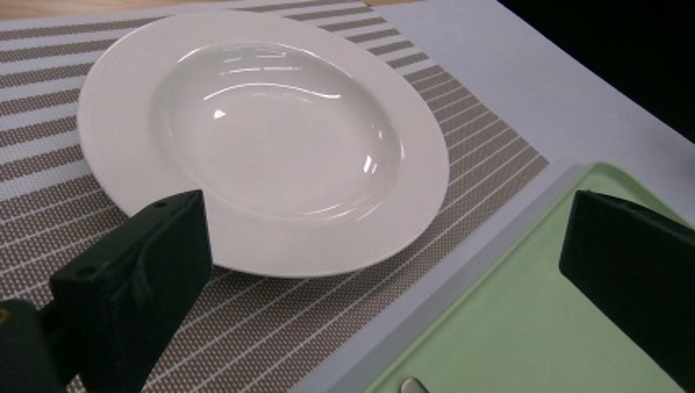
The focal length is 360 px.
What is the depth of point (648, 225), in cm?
7.4
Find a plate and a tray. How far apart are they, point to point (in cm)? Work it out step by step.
Plate: at (241, 108), depth ≈ 24.3 cm
Tray: at (522, 338), depth ≈ 21.1 cm
Gap in the image plane ≈ 22.8 cm
Depth gap = 24.3 - 21.1 = 3.2 cm
Distance = sqrt(gap in the image plane^2 + depth gap^2) = sqrt(22.8^2 + 3.2^2) = 23.0 cm
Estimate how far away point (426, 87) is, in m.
0.348
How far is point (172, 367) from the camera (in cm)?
15.2
